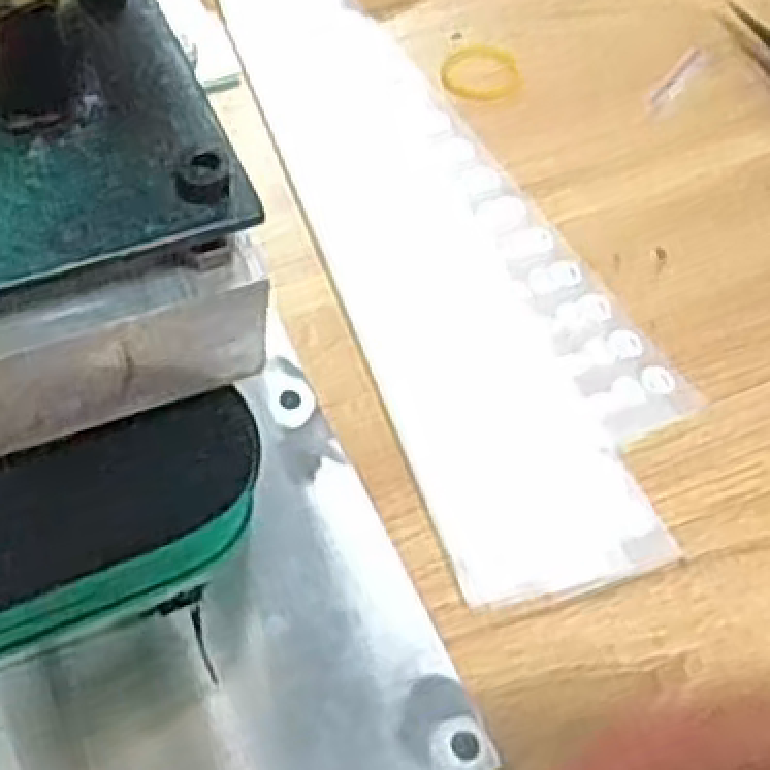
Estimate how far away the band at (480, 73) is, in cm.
48.0
